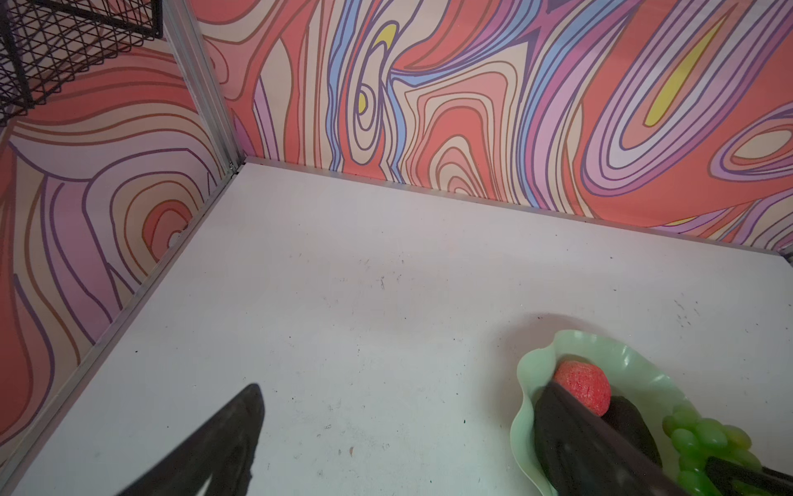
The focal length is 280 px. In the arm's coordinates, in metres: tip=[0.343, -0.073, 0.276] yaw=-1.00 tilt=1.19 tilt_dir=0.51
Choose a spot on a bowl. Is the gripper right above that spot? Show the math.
Bowl: pixel (523, 387)
Spot straight below the gripper: (362, 471)
Gap right in the image ~ 0.165 m
Gap up in the image ~ 0.062 m
Image right, in the arm's axes = (cos(yaw), sin(yaw)) = (cos(-1.00), sin(-1.00)) = (0.540, -0.841)
Image up, in the arm's axes = (-sin(yaw), cos(yaw)) = (0.841, 0.540)
Move = gap right * image right + gap up * image up = 0.165 * (0.540, -0.841) + 0.062 * (0.841, 0.540) = (0.141, -0.105) m
Target = tip + move = (0.343, -0.073) + (0.141, -0.105) = (0.484, -0.178) m
Length of the move = sqrt(0.141**2 + (-0.105)**2) = 0.176 m
Lined up (within 0.02 m)? 0.176 >= 0.02, so no
